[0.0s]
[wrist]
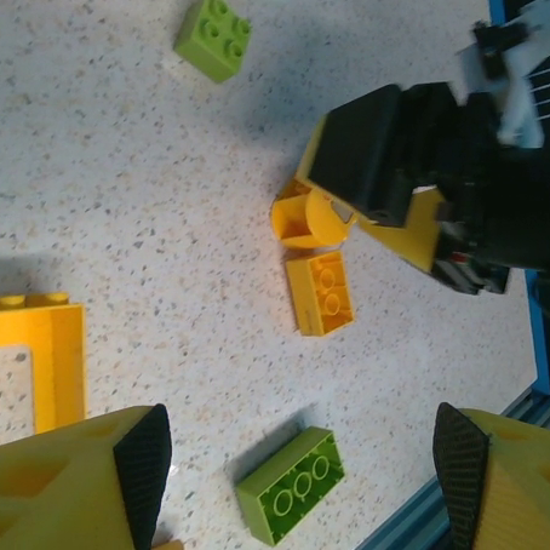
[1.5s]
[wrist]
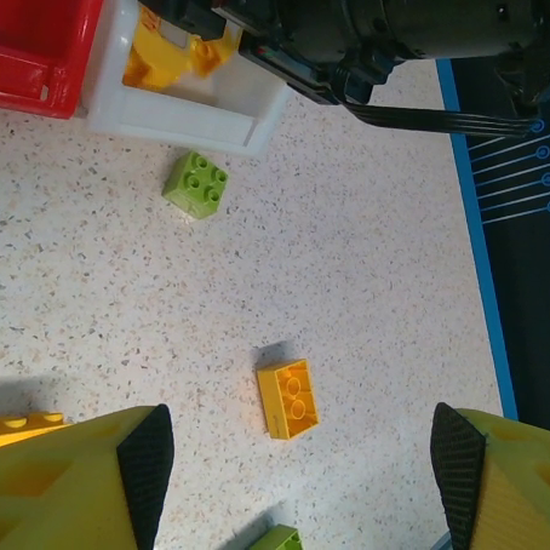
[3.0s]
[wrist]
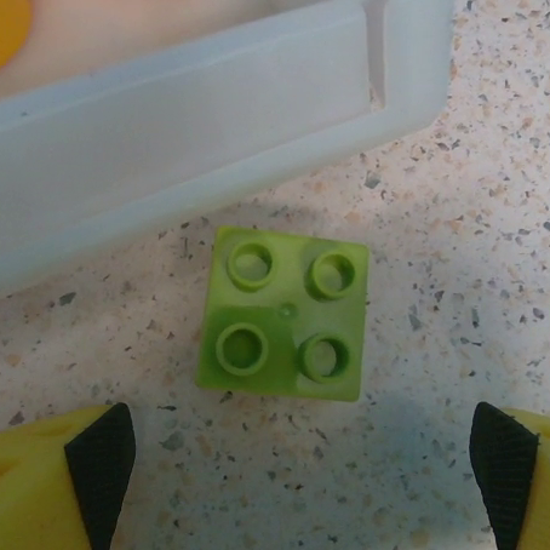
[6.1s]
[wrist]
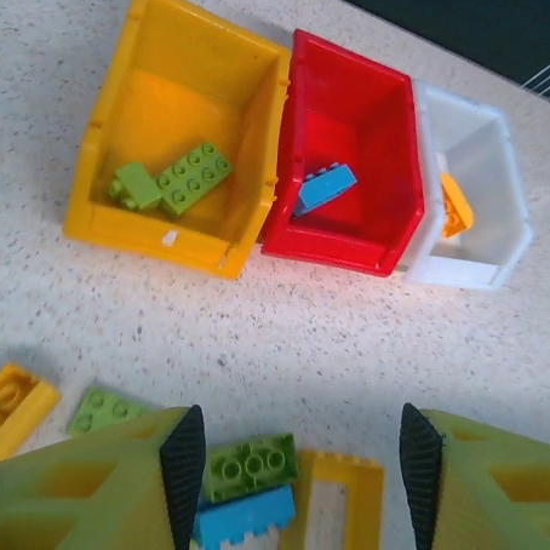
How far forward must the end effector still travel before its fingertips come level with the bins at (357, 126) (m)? To be level with the bins at (357, 126), the gripper must still advance 0.419 metres.
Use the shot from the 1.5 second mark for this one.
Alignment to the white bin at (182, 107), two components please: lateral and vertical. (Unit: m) Depth aside, aligning with the white bin at (182, 107) needs a move of 0.073 metres to the left and 0.026 metres up.
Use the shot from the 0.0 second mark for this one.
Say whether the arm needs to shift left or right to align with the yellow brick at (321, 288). With the gripper as reference, the yellow brick at (321, 288) sits to the right.
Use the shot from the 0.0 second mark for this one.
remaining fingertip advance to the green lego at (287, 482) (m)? The forward distance from the fingertips along the gripper's axis to the green lego at (287, 482) is 0.110 metres.
